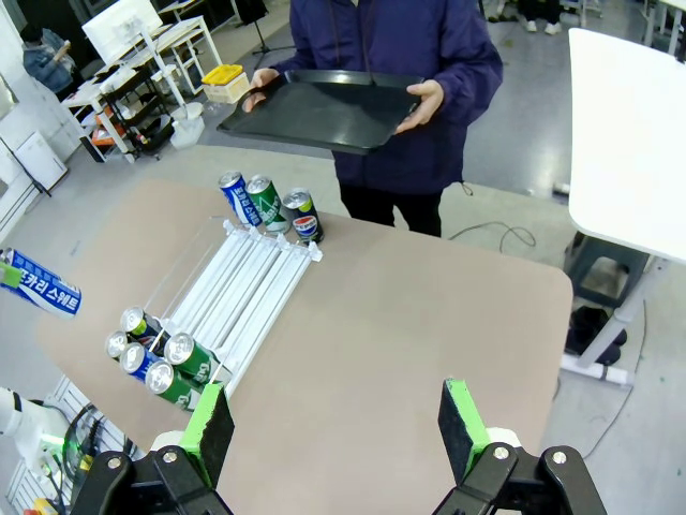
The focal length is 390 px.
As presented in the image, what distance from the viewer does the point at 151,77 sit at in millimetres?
2533

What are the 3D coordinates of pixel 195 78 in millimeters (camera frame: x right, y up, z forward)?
(-1478, 1878, 3383)

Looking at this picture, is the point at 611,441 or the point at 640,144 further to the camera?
the point at 611,441

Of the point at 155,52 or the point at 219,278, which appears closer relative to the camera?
the point at 219,278

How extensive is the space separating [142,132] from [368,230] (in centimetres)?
281.6

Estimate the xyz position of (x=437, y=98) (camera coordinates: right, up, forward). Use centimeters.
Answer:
(15.7, 28.2, 59.6)

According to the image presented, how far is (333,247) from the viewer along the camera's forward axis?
0.759 meters

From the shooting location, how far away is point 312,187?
2.166 m

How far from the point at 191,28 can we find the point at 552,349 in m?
3.238

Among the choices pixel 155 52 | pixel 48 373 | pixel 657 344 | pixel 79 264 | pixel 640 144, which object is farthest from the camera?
pixel 155 52

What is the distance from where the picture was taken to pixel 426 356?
59.3 cm

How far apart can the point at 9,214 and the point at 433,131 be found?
4.189 meters

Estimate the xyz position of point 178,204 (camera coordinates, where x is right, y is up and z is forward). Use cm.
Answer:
(-43.8, 16.7, 96.1)

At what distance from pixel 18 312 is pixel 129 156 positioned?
1535mm

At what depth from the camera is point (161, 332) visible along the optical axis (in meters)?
0.646

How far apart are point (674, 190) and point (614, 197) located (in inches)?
7.56

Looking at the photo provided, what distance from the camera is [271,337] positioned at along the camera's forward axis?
674 millimetres

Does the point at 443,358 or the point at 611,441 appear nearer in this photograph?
the point at 443,358

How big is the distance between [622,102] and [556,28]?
2.999 meters

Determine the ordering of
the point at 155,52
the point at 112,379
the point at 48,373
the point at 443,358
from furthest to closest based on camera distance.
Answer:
the point at 155,52
the point at 48,373
the point at 112,379
the point at 443,358

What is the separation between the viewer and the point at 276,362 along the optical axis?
0.645 m

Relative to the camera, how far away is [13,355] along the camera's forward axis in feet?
6.448

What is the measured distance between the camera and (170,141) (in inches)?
112.30
